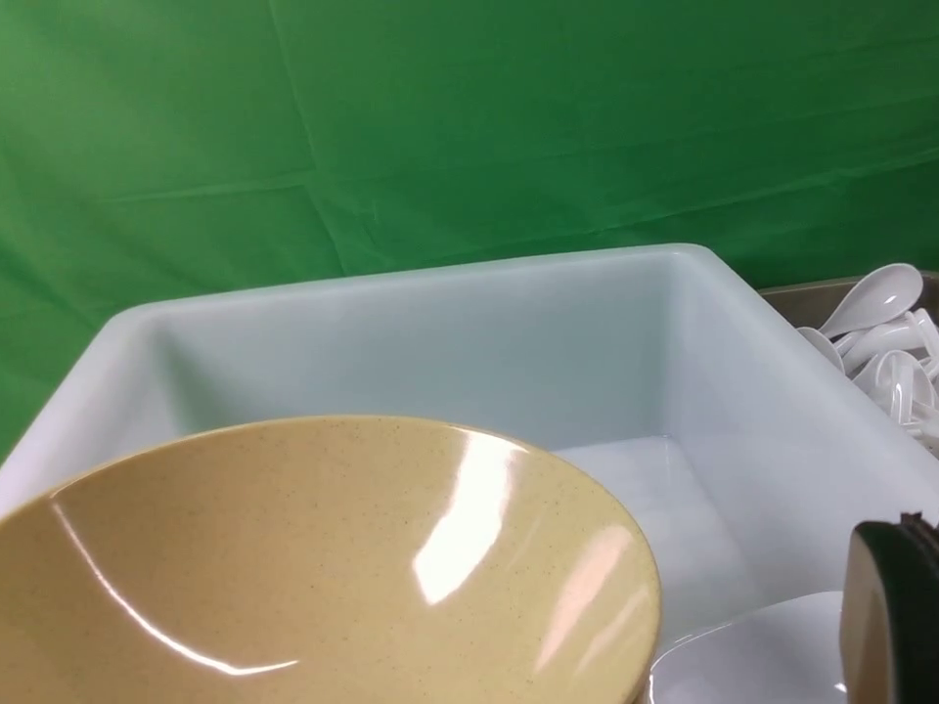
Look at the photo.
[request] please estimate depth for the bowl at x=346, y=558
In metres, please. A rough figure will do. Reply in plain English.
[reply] Around 0.36 meters.
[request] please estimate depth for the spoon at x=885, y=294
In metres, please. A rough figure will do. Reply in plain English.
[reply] Around 0.69 meters.
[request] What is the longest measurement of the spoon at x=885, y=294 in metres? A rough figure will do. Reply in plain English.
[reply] Best guess, 0.08 meters.
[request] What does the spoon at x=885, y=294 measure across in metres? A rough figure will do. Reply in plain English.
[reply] Around 0.04 meters, I'd say.
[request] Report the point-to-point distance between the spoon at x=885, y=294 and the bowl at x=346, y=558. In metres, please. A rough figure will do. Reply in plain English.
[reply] roughly 0.49 meters
